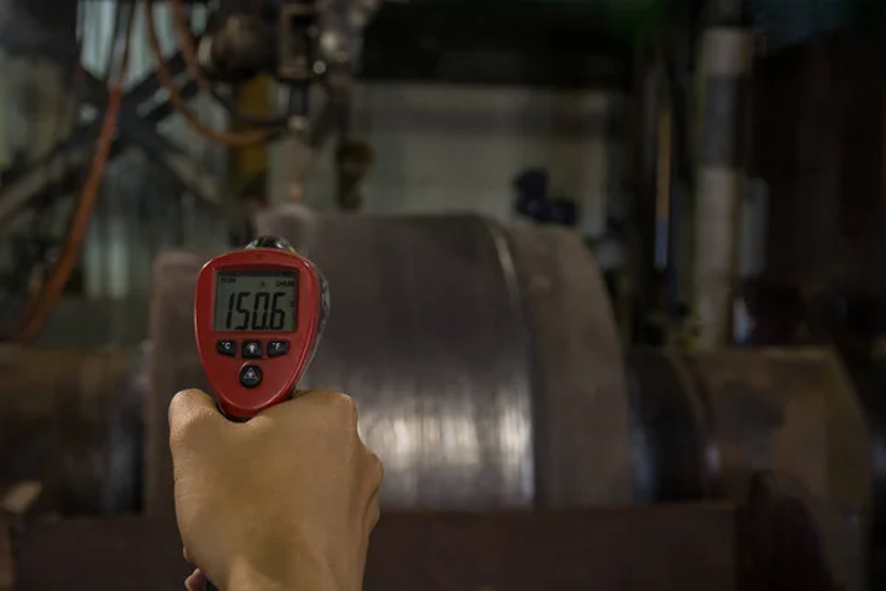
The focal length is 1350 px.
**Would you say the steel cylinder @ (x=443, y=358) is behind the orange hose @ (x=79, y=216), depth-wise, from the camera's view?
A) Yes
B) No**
B

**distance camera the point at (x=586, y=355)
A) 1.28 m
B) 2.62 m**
B

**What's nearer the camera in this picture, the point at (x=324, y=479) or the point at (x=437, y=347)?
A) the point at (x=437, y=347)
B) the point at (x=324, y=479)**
B

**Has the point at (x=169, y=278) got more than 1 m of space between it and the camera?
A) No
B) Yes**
B

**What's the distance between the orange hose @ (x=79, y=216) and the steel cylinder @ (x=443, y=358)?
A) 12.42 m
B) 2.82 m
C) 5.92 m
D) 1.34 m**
D

